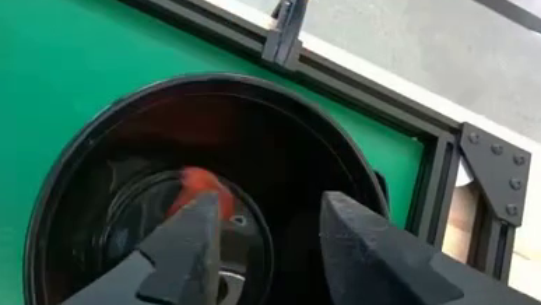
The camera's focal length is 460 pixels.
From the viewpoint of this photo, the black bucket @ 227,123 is 218 mm away.
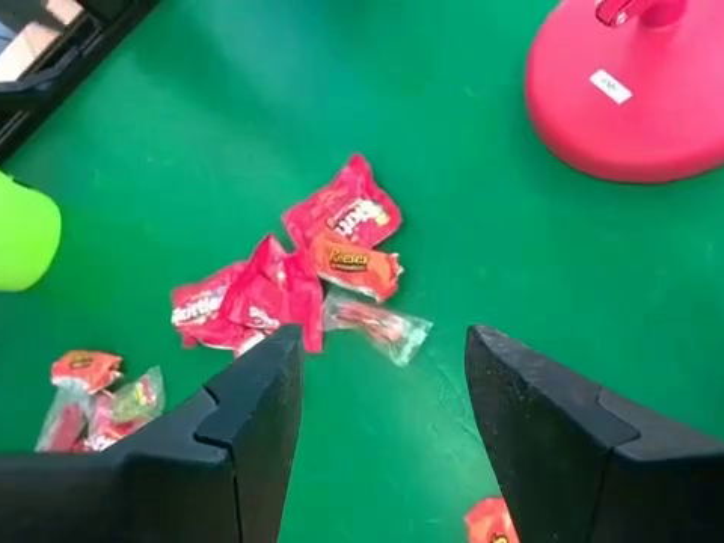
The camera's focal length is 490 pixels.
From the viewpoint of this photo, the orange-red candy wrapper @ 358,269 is 337 mm away.
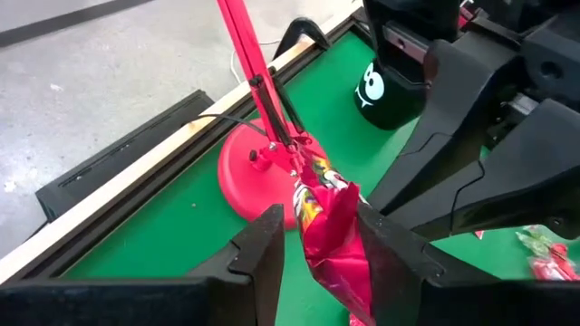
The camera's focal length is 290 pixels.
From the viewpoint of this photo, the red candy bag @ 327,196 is 103 mm away.
